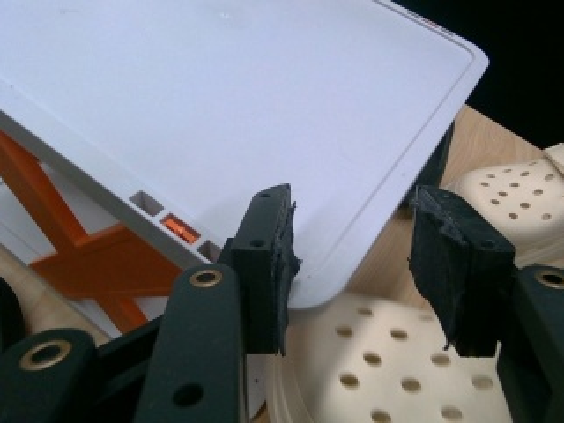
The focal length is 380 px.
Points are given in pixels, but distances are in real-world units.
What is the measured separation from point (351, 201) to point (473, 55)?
0.174 metres

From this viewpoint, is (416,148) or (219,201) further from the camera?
(416,148)

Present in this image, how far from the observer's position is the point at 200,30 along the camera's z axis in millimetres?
191

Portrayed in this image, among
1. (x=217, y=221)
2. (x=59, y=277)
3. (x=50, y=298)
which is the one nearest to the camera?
(x=217, y=221)

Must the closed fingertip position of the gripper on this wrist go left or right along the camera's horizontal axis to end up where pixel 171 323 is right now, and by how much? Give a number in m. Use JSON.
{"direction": "left", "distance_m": 0.037}

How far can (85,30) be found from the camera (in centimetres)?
17.2

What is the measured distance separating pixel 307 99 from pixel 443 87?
0.278ft

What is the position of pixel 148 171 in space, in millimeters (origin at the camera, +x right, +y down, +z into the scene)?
(-43, -13, 130)

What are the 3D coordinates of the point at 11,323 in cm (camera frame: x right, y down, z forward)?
(-15.2, 6.4, 22.9)

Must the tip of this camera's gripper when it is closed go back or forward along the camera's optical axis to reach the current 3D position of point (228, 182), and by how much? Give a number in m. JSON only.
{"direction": "forward", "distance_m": 0.024}

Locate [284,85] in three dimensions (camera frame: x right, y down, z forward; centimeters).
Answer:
(0.2, -5.8, 17.7)

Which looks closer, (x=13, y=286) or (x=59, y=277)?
(x=59, y=277)

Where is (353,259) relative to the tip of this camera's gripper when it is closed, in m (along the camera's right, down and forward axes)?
(0.003, 0.013, 0.010)

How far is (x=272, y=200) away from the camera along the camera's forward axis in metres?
0.096

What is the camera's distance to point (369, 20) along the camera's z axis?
9.54 inches

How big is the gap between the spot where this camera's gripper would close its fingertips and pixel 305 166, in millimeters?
42

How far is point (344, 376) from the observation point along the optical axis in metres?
0.190

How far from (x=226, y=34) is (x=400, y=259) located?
0.241 meters

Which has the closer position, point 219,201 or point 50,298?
point 219,201

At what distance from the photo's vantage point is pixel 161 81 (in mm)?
161

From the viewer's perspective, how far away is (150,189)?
0.120 metres

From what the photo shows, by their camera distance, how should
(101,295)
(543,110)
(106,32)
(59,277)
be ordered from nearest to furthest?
(106,32) < (101,295) < (59,277) < (543,110)

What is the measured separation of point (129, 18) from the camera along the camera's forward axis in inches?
7.28

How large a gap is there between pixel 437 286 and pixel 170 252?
0.077 metres

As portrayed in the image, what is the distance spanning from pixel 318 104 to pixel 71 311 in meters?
0.212

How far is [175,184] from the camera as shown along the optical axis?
0.425 feet
